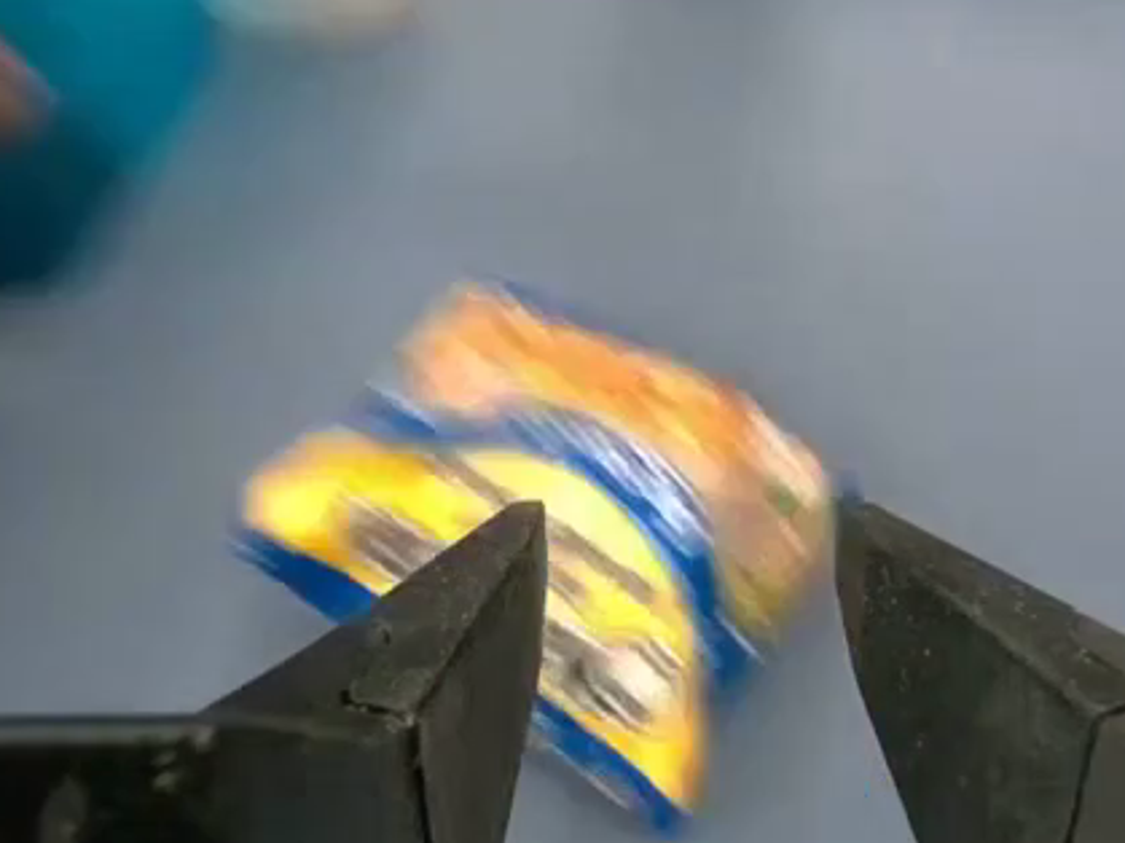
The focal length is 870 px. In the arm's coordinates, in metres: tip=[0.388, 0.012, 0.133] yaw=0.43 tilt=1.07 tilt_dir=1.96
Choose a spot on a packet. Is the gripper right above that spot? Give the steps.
Packet: at (532, 409)
Where the gripper would land: (628, 796)
Offset right in the image ≈ -0.026 m
Offset up in the image ≈ 0.081 m
Image right, in the arm's axes = (cos(yaw), sin(yaw)) = (cos(0.43), sin(0.43)) = (0.909, 0.417)
Image up, in the arm's axes = (-sin(yaw), cos(yaw)) = (-0.417, 0.909)
Move = offset right · image right + offset up · image up = -0.026 · (0.909, 0.417) + 0.081 · (-0.417, 0.909) = (-0.057, 0.063) m
Goal = tip + move = (0.388, 0.012) + (-0.057, 0.063) = (0.331, 0.075) m
Length of the move = √((-0.057)² + 0.063²) = 0.085 m
Lined up (within 0.02 m)? 0.085 ≥ 0.02, so no
